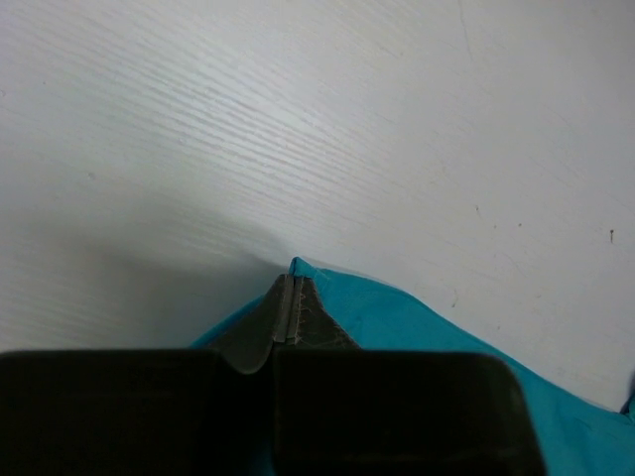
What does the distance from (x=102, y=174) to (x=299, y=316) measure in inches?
4.54

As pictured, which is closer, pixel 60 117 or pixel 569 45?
pixel 60 117

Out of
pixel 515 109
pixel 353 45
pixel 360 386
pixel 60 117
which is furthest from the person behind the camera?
pixel 515 109

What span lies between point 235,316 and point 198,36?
12.9 cm

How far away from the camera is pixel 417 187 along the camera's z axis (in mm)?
215

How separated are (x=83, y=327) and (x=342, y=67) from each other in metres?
0.170

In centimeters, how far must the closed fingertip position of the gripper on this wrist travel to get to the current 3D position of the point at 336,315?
6.9

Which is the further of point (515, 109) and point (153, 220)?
point (515, 109)

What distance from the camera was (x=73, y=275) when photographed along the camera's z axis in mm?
166

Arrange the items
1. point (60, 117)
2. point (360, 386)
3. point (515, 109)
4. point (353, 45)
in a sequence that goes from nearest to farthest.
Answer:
point (360, 386) < point (60, 117) < point (353, 45) < point (515, 109)

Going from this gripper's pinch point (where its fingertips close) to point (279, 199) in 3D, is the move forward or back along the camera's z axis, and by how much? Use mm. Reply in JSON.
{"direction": "forward", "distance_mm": 41}

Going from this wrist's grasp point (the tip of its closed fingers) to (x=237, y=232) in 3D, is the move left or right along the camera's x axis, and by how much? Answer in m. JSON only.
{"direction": "left", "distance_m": 0.029}

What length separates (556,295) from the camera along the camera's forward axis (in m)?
0.266

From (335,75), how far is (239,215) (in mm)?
82

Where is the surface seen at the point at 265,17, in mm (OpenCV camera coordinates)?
(-20, -100, 173)

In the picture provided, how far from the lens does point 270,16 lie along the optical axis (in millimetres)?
173

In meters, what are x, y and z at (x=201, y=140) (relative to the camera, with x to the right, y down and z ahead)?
(-0.048, -0.045, 0.174)

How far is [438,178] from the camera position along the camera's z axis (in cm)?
21.8

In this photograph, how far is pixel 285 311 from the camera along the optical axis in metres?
0.105

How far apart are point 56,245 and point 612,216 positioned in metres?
0.339

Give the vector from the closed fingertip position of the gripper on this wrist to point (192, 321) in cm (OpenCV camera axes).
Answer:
(-5.1, 2.2, 3.8)

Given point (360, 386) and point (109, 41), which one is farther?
point (109, 41)

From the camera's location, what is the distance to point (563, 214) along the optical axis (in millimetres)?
255

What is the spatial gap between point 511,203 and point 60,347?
0.254 meters

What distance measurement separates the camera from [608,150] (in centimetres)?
25.8

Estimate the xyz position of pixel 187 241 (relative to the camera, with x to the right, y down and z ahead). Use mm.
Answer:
(-57, 0, 179)

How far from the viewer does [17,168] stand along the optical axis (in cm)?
15.3
